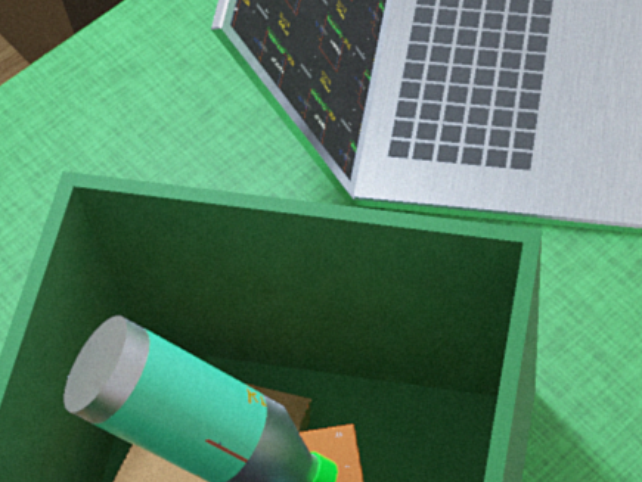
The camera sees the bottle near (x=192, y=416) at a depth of 0.88 meters.
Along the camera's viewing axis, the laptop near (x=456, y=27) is 1.30 meters out.
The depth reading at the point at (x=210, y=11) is 1.35 meters.
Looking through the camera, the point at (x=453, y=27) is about 1.30 meters away.
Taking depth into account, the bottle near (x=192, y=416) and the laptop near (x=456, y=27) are 0.53 meters apart.
